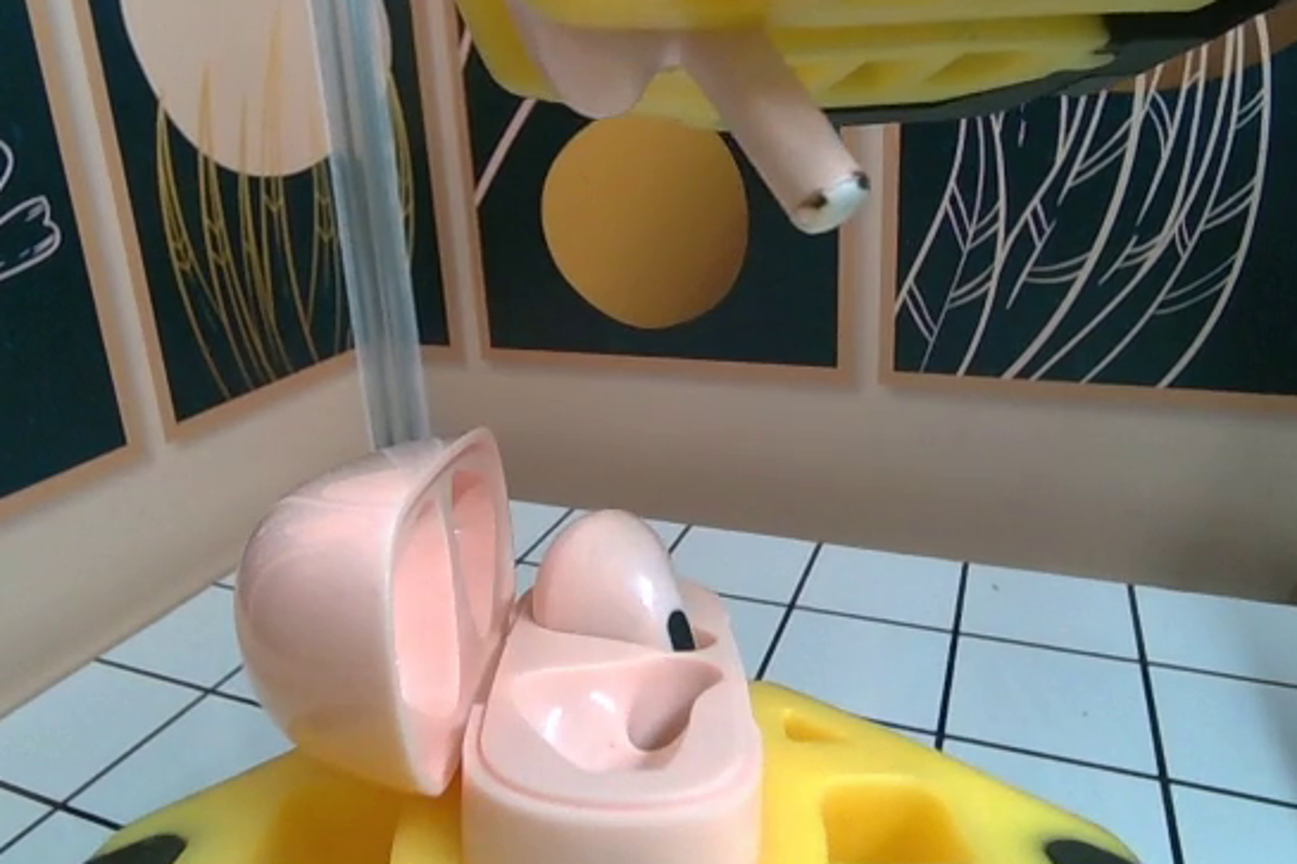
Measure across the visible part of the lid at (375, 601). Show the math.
True span ≈ 2.6 cm
Edges: (365, 459), (390, 787)
Span in pixels = √((390 − 365)² + (787 − 459)²) = 329 px
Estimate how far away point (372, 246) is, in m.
0.843
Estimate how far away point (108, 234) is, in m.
0.622
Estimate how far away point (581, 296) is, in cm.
79.6
